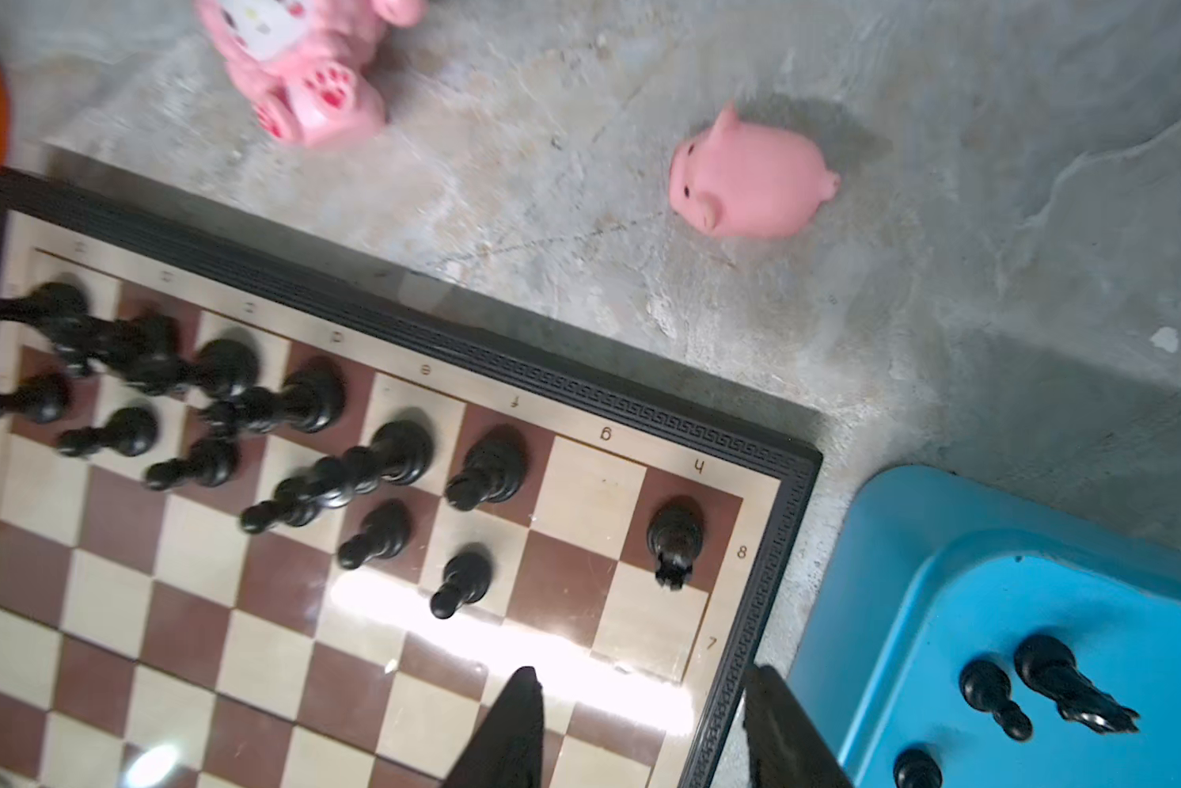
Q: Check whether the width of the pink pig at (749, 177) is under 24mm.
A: No.
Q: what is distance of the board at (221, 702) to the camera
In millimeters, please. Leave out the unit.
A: 192
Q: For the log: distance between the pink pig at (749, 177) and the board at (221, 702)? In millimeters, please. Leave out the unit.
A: 246
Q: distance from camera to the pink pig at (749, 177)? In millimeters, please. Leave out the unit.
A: 150
